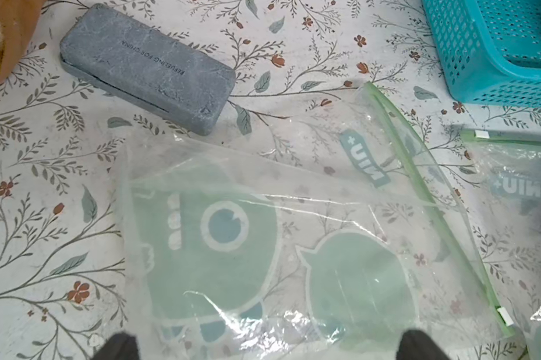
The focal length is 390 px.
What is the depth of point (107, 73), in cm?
36.4
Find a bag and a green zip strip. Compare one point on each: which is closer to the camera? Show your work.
Bag: at (287, 266), depth: about 34.8 cm
Green zip strip: at (381, 98), depth: about 45.2 cm
Depths: 34.8 < 45.2
Closer: bag
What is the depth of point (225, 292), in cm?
32.9
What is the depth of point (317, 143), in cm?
41.0
